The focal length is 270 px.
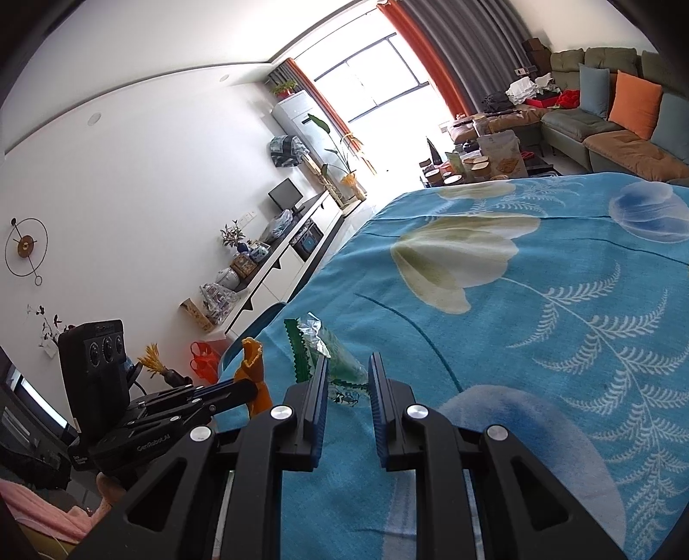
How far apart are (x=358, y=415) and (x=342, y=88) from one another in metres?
4.262

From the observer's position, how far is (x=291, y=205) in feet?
8.784

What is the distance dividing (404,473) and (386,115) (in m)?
4.143

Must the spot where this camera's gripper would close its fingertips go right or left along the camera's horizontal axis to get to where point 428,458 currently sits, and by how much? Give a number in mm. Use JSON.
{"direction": "right", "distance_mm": 19}

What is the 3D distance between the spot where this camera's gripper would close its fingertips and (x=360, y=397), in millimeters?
29

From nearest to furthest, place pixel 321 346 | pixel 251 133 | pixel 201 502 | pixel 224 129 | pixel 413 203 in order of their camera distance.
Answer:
pixel 201 502
pixel 321 346
pixel 413 203
pixel 224 129
pixel 251 133

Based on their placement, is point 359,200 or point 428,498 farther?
point 359,200

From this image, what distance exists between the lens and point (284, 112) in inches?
104.82

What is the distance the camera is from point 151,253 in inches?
59.46

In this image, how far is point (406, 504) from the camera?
10.8 centimetres

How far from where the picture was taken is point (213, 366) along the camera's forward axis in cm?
146.4

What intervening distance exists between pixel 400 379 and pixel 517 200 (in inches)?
9.23

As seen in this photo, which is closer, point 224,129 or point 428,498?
point 428,498

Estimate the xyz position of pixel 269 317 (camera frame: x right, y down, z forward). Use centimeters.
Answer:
(-15.9, 3.9, 52.6)

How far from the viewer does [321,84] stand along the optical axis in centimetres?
295.5

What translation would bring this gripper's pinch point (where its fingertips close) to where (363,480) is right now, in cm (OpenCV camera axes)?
(0.9, 7.4, 0.3)

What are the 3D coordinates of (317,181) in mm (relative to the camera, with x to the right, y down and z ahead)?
(-376, -1462, 3082)

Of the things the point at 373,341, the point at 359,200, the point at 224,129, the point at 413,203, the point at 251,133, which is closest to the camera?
the point at 373,341

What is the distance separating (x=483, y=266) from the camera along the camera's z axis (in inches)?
7.99

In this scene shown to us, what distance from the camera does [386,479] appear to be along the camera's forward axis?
12.6 centimetres

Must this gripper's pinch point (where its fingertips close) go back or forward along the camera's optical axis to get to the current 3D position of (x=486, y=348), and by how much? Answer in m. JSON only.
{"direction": "forward", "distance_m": 0.025}

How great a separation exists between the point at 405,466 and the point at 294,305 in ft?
0.966

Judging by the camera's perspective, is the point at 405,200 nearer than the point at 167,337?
Yes

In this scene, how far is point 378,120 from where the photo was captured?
127.23 inches

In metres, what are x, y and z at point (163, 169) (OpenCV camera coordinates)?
(-1.542, -1.084, 1.626)

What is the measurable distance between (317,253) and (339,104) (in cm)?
258.7

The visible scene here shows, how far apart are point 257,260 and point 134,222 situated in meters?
1.073
